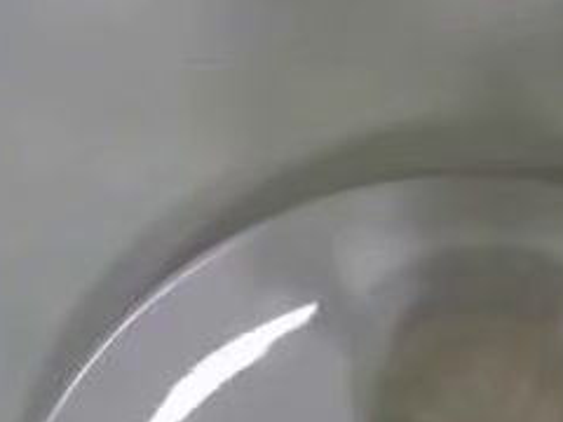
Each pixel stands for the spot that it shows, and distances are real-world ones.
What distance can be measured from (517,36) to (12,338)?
0.21 metres

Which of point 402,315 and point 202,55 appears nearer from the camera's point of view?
point 402,315

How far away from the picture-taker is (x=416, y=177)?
26.8 cm

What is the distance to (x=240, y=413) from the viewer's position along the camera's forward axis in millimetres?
264

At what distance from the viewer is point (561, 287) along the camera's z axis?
0.802 feet

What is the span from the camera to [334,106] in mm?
276

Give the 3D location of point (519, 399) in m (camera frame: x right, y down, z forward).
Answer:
(0.071, 0.056, 0.219)

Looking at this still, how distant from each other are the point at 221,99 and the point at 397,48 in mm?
64

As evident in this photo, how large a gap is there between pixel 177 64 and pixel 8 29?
0.199 ft

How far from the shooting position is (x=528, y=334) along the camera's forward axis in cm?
24.2

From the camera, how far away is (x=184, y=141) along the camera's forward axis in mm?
285

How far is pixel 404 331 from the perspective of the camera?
0.829 feet

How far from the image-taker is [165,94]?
28.8 centimetres

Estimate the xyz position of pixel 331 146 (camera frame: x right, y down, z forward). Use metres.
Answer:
(0.019, -0.022, 0.275)

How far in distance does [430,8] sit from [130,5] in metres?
0.10

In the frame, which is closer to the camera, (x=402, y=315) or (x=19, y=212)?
(x=402, y=315)
